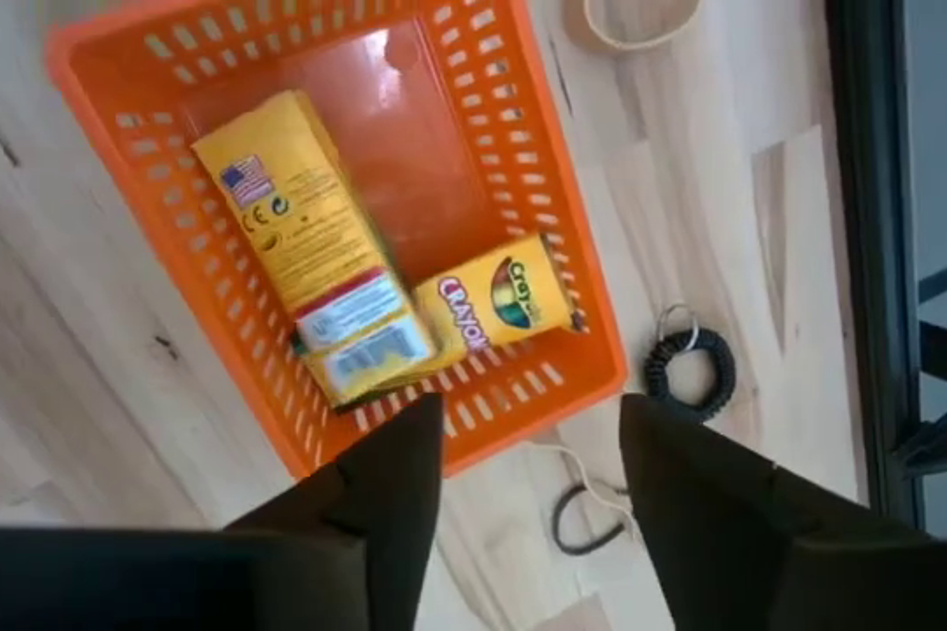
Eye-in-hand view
In this image, is the yellow box at (270, 158) narrower than 7 cm? Write 1 for yes and 0 for no.
Answer:
1
depth from camera for the yellow box at (270, 158)
Report lengths in cm.
Answer:
17.6 cm
If you measured straight from the yellow box at (270, 158) to the orange tray at (418, 72) with a ruler, what would you get (cm)?
Answer:
6.2 cm
Work out how long the yellow box at (270, 158) is. Report lengths in cm.
Answer:
9.3 cm
